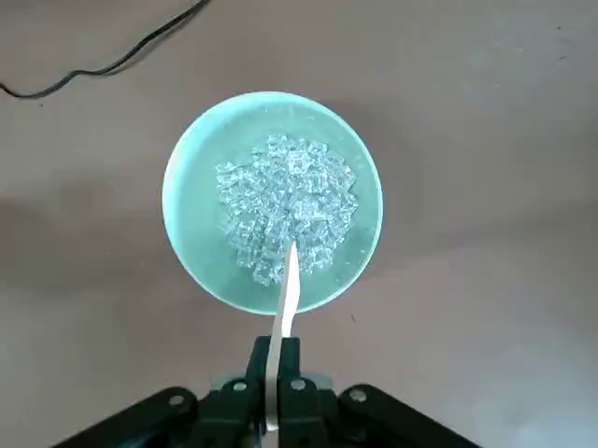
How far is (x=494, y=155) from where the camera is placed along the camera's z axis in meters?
0.375

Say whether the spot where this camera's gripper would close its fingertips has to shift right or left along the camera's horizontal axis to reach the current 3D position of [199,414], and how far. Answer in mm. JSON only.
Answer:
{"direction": "left", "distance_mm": 19}

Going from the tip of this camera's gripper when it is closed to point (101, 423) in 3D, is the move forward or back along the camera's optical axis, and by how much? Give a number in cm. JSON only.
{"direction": "back", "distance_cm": 6.3}

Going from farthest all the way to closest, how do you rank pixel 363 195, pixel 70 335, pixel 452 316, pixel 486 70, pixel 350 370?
pixel 70 335 > pixel 350 370 > pixel 452 316 > pixel 486 70 > pixel 363 195

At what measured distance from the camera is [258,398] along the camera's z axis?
10.5 centimetres

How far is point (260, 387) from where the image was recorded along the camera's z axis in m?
0.112

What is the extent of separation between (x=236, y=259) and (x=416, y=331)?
22.5cm

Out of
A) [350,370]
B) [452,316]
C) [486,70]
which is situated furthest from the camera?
[350,370]

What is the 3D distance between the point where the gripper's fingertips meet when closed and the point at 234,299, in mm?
190

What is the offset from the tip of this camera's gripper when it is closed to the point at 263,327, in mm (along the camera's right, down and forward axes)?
(-36, 71, 290)

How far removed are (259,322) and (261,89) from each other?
0.273 meters

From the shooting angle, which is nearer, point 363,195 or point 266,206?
point 363,195

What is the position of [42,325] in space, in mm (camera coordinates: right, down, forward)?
(-351, 136, 489)

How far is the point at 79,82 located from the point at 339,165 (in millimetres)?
320

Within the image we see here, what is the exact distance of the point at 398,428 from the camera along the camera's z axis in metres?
0.087

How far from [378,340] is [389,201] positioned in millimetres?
167

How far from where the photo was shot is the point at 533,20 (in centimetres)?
34.7

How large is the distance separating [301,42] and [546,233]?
12.99 inches

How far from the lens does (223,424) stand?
0.278 ft

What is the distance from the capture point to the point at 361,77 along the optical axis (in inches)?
14.85

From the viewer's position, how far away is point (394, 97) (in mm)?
377

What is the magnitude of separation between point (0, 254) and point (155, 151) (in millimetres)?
265

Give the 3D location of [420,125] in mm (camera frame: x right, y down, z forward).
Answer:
(126, -105, 379)

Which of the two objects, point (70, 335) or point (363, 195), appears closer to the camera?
point (363, 195)

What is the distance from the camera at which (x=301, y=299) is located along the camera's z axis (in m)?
0.339

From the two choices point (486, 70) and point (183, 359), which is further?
point (183, 359)

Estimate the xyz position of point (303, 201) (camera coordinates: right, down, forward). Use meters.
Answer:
(0.003, -0.025, 0.370)
